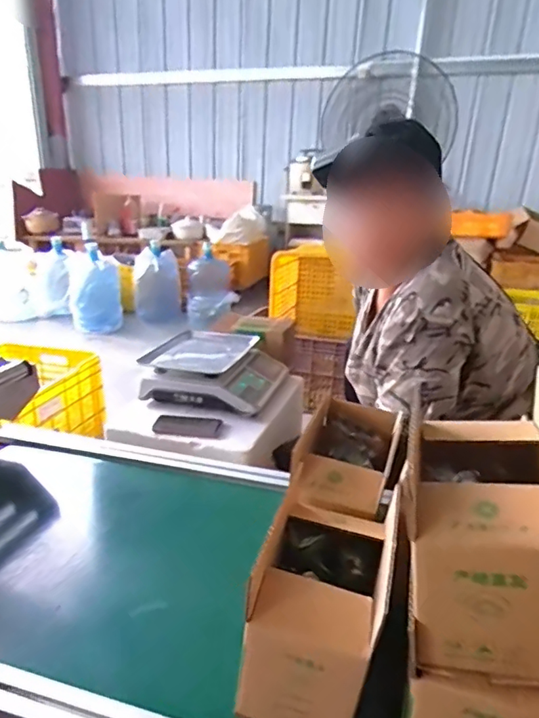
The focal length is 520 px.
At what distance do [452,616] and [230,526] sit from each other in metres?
0.539

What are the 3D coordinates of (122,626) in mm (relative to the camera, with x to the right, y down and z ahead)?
(-249, 453, 824)

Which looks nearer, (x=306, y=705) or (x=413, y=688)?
(x=413, y=688)

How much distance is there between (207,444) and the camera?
115.7 centimetres

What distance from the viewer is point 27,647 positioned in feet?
2.601

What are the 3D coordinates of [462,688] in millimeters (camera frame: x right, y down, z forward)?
(144, 247, 373)

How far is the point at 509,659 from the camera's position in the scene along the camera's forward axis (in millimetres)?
362

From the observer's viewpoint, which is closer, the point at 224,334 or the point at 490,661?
the point at 490,661

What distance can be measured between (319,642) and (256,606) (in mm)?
58

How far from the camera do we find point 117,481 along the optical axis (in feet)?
2.748

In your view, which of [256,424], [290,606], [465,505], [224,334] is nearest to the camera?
[465,505]

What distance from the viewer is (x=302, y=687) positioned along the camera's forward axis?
42.0cm

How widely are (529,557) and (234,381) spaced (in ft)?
3.378

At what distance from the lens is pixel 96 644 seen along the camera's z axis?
2.676ft

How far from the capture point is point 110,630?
0.822 m

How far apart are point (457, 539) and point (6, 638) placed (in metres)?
0.788

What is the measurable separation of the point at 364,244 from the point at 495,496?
620mm

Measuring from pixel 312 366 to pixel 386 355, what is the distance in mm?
1158

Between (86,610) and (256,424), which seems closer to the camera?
(86,610)

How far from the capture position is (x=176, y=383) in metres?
1.336

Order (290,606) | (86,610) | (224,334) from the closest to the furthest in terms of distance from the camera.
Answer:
(290,606) < (86,610) < (224,334)

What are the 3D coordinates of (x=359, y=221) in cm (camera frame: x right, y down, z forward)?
(14.9, -22.7, 90.3)

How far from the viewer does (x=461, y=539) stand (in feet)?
1.115
